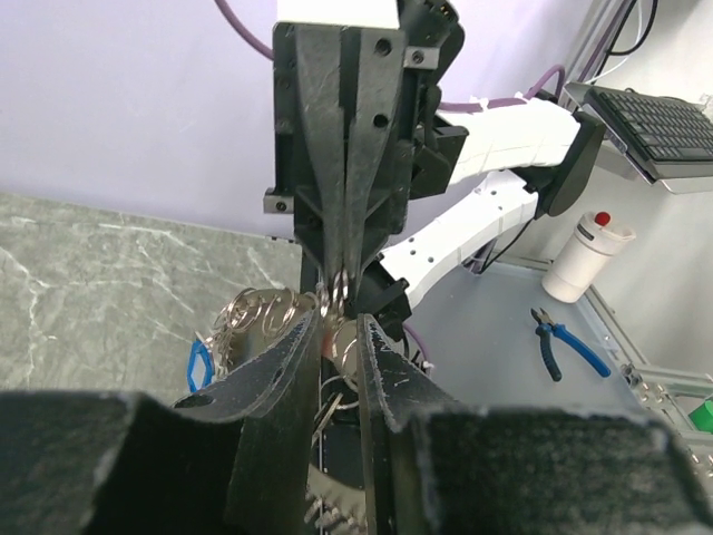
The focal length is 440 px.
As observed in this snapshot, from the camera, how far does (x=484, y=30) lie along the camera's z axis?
62.1 centimetres

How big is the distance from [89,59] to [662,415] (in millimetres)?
971

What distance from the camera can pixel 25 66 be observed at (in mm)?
590

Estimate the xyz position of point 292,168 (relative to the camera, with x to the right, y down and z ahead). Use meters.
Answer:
(-0.034, -0.056, 0.239)

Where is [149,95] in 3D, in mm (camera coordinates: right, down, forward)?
(-297, -253, 625)

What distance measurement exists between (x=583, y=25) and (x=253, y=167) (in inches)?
21.02

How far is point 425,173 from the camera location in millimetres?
330

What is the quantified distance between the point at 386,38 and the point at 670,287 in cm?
120.7

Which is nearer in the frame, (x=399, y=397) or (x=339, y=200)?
(x=399, y=397)

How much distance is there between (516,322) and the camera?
2.421 ft

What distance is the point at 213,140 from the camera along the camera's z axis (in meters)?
0.675

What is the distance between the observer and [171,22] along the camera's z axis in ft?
1.866

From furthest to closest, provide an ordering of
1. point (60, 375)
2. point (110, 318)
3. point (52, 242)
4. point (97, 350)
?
point (52, 242), point (110, 318), point (97, 350), point (60, 375)

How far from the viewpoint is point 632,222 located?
37.81 inches

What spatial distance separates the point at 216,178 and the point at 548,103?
0.506 meters

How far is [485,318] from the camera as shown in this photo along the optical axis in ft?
2.369

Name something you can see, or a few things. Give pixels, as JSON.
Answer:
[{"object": "red-headed key", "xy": [331, 340]}, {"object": "ring", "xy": [256, 307]}, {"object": "blue-headed key", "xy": [198, 363]}]

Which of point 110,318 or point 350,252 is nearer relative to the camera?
point 350,252
